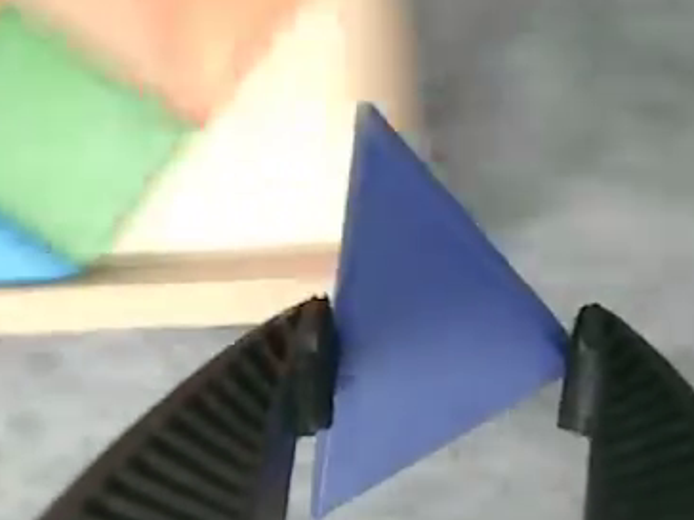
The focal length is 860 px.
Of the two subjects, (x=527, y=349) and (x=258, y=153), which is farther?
(x=258, y=153)

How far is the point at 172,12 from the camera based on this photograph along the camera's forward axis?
0.448 feet

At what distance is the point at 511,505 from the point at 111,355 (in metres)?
0.09

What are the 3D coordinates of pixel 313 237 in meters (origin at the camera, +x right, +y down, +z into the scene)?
(-0.006, -0.004, 0.159)

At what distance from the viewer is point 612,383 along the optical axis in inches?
4.27

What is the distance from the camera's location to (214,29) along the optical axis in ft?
0.45

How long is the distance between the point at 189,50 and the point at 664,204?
0.09 meters

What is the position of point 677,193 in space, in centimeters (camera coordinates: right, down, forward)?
(5.8, -1.2, 14.9)

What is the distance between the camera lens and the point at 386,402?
13.0cm

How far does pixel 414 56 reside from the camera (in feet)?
0.47

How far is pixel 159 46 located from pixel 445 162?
5.2 centimetres

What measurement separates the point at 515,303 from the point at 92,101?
0.257ft

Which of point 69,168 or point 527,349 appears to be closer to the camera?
point 527,349

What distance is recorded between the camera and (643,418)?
0.334 ft

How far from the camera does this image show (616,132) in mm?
145

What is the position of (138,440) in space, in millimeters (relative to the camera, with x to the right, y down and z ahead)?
(-23, 20, 99)

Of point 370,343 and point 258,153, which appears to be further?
point 258,153

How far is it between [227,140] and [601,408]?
0.08 meters

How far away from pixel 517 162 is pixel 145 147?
2.54 inches

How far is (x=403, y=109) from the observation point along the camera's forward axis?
146mm

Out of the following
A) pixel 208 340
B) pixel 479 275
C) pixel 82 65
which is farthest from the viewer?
pixel 208 340

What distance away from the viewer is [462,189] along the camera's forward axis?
0.15 m

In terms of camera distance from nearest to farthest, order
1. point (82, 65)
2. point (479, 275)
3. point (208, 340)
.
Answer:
point (479, 275) → point (82, 65) → point (208, 340)
